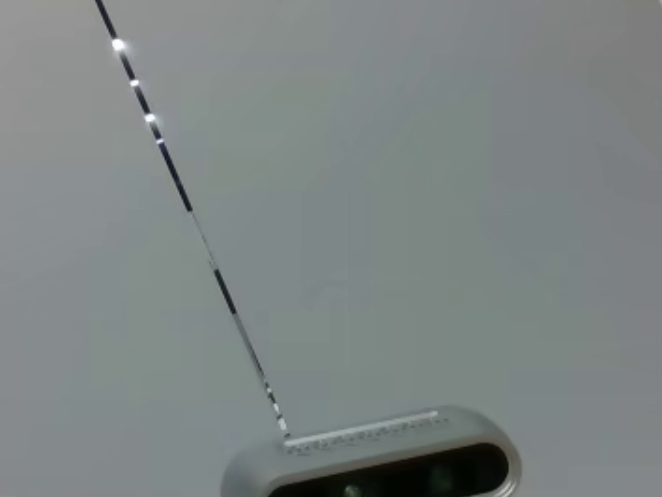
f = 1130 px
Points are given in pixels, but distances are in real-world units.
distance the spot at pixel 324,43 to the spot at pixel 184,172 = 5.8 in
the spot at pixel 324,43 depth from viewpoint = 34.5 in
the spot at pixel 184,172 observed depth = 33.9 in
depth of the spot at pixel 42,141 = 33.3 in
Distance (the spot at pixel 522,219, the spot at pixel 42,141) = 14.6 in
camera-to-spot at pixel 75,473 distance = 33.1 in
